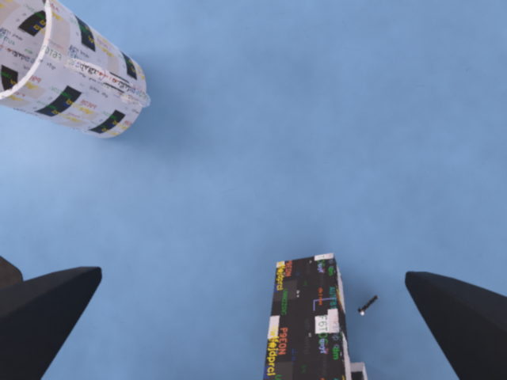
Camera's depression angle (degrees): 69
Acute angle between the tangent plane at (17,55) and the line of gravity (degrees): 1
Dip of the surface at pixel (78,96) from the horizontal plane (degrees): 89
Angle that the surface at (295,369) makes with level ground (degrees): 49
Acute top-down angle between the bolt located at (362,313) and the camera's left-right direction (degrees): 45
